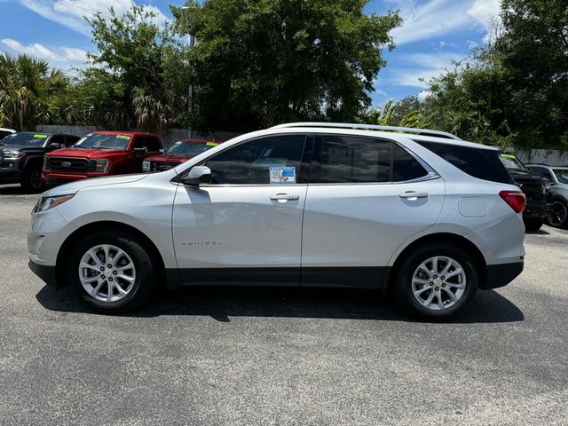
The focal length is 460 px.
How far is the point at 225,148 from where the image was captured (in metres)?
4.30

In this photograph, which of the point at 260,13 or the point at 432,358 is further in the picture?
the point at 260,13

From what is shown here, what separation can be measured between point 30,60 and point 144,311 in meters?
22.6

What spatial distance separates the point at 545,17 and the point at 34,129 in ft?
75.0

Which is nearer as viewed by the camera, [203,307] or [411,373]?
[411,373]

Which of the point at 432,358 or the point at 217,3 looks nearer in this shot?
the point at 432,358

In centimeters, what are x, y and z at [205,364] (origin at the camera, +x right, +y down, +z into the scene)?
(-59, 114, 344)

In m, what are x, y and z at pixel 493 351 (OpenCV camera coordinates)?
(1.77, 1.17, 3.86)

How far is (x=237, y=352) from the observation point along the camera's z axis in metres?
3.64

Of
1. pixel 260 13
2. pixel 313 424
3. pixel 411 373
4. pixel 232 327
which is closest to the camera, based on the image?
pixel 313 424

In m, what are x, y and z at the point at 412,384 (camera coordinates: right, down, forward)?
(0.92, 1.23, 3.27)

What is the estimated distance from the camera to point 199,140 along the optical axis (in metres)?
12.4

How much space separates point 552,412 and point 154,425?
254 cm

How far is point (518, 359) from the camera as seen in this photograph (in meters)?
3.71

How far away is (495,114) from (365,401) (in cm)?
1914

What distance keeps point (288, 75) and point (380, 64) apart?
3958 mm

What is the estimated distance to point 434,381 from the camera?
3326 millimetres

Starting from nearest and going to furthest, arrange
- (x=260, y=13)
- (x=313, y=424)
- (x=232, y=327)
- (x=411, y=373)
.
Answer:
(x=313, y=424) < (x=411, y=373) < (x=232, y=327) < (x=260, y=13)

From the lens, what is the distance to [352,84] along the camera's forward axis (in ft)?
51.9

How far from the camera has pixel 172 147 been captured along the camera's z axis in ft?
40.1

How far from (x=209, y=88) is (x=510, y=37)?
1282 centimetres

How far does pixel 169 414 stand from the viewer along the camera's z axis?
2.82m

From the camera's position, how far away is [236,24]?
14.4 metres
